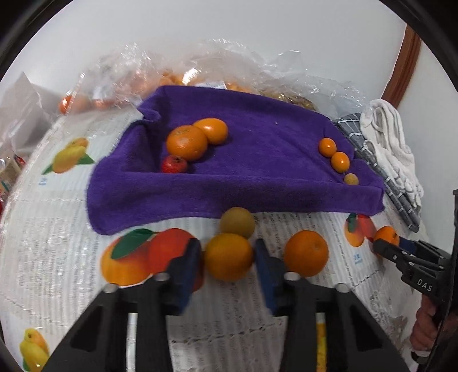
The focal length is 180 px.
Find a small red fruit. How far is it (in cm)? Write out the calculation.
Pixel: (172, 164)
Edges: (161, 164), (187, 164)
Size in the image = 187 - 161 = 26 px
Real size ≈ 2.3 cm
Depth = focal length × real size / size in the image = 180 × 2.3 / 26 = 15.9 cm
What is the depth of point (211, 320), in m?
0.100
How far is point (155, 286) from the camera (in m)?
0.068
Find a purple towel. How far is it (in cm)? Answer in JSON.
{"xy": [269, 166], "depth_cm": 19.9}
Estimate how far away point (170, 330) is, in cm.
8.9
